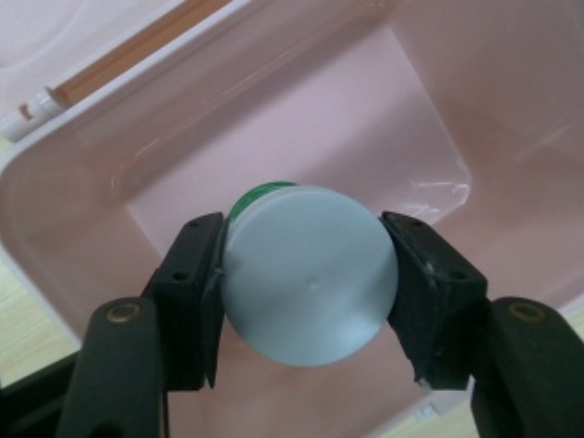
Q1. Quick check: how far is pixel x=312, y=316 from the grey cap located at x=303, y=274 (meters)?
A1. 0.010 m.

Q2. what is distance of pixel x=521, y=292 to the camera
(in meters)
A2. 0.180 m.

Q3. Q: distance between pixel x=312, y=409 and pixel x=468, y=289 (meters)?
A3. 0.136 m.

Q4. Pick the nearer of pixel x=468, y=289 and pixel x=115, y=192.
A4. Pixel x=468, y=289.

